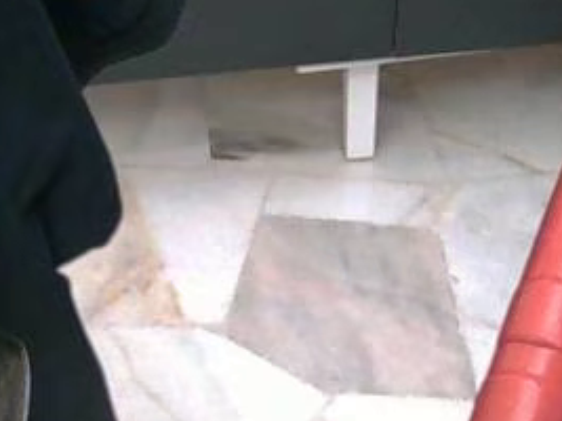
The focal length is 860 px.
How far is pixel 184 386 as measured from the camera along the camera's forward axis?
93.4cm

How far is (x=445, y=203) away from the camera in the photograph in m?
1.112

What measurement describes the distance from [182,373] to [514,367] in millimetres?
899

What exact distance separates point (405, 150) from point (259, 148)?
7.82 inches

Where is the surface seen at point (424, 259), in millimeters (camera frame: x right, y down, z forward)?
(174, 62, 1048)

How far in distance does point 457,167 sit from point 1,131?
0.903 meters

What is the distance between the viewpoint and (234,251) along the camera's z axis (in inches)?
42.11

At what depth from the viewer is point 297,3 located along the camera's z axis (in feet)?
2.969

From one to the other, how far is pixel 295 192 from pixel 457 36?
0.983 feet

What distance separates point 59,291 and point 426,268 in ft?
2.352

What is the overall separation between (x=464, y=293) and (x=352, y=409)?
0.209 meters

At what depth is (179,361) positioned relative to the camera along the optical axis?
3.147 feet

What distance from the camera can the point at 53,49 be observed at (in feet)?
1.025

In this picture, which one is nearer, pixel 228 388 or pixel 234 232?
pixel 228 388

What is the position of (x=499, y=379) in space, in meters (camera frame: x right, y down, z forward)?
(0.019, 0.015, 0.075)

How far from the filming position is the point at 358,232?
3.548 feet

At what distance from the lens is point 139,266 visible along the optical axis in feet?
3.494

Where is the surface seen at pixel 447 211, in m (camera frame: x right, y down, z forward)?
(0.211, 0.004, 1.103)

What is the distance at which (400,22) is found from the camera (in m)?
0.931
